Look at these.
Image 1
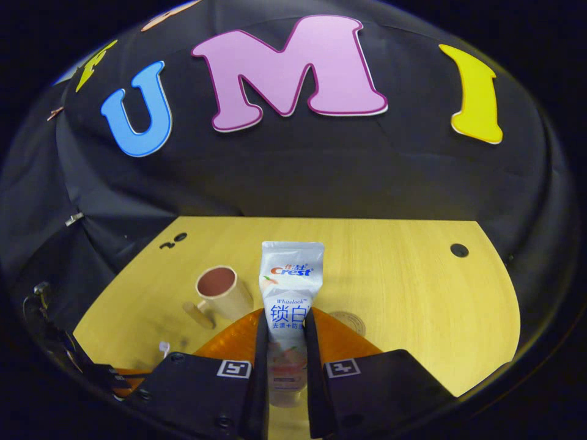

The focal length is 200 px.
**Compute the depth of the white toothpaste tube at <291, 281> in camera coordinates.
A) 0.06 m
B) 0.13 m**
B)

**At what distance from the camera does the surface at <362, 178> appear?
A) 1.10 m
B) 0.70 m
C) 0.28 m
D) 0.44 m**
D)

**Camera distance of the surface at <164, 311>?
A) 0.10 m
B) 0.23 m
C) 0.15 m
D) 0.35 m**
D)

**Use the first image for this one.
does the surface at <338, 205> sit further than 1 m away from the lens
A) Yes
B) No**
B)

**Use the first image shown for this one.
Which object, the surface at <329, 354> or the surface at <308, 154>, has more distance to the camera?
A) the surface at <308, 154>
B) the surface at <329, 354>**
A)

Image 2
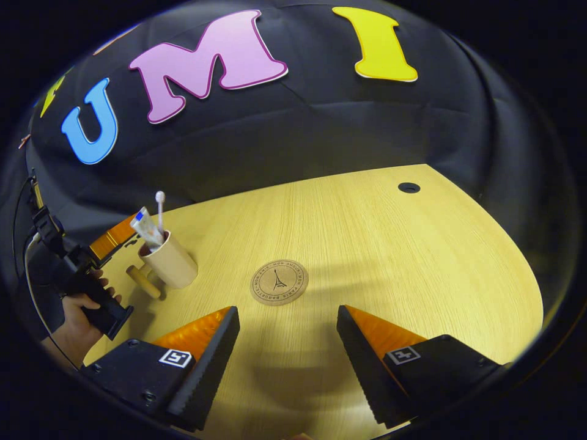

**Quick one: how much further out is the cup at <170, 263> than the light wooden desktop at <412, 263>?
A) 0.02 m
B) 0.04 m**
B)

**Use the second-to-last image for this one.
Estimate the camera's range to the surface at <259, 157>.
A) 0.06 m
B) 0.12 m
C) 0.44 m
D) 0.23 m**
C)

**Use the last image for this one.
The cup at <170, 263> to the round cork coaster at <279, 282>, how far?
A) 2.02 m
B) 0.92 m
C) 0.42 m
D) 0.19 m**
D)

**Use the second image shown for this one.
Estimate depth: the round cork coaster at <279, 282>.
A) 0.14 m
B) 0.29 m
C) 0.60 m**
B)

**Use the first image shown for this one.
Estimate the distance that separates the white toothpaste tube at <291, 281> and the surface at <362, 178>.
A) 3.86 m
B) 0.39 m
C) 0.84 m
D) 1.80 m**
B)

